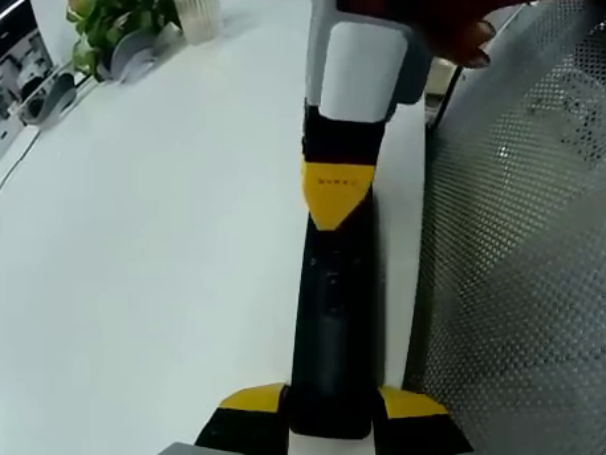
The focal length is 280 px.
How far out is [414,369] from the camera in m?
0.12

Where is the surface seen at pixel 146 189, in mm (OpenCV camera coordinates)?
(-133, -34, 209)

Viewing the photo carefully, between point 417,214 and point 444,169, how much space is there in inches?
1.68

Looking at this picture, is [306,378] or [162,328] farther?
[162,328]

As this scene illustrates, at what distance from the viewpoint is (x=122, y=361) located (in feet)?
0.44

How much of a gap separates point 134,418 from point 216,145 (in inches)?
8.33

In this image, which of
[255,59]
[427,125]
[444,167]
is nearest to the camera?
[444,167]

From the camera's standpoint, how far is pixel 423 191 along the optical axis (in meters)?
0.17

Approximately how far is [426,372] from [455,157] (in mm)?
134

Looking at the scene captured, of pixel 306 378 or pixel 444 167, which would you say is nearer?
pixel 306 378

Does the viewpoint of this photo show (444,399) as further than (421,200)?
No

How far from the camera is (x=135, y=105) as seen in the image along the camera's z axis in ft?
1.01

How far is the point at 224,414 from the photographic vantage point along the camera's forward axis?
0.08 m

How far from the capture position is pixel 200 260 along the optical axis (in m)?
0.17

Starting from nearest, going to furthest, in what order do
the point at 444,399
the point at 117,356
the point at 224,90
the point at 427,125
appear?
the point at 444,399, the point at 117,356, the point at 427,125, the point at 224,90

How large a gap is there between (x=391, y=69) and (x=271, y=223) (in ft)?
0.40

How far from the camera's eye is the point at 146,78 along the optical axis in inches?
14.30

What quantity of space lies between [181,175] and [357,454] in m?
0.22

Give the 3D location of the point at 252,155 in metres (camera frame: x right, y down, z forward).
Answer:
(-0.039, -0.055, 0.209)

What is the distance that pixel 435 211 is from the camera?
0.535 ft

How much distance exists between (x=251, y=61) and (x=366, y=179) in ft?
1.02

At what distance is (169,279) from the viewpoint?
0.16m

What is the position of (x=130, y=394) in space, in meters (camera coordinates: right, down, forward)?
(-0.108, 0.096, 0.122)
